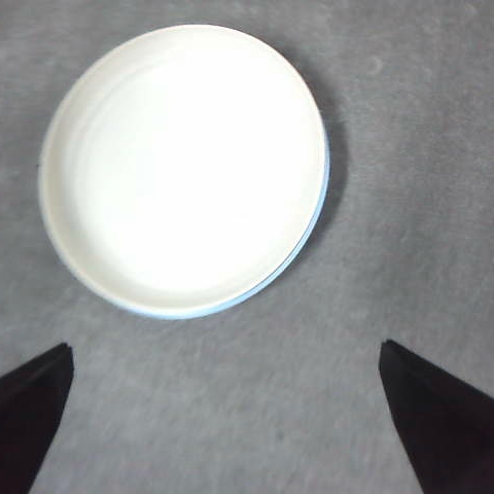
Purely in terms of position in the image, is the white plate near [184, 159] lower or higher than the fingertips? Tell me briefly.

The white plate near [184, 159] is higher in the image.

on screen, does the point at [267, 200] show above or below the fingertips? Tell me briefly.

The point at [267, 200] appears above the fingertips in the image.

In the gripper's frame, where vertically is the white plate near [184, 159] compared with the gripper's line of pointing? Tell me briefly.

Around 0.6 cm up, I think.

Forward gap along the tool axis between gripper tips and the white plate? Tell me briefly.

The white plate: 24.6 cm.

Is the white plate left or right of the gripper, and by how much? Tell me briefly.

Estimate: 3.2 cm to the left.

